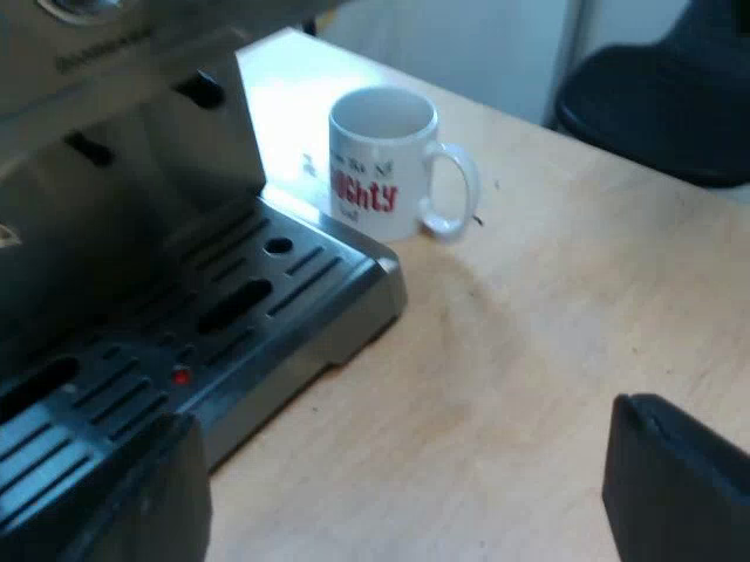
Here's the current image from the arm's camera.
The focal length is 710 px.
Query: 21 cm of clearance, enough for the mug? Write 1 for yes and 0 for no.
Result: 1
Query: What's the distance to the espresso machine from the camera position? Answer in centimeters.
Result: 40.6
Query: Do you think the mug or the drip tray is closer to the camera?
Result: drip tray
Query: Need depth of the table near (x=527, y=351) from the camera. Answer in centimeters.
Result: 47.8
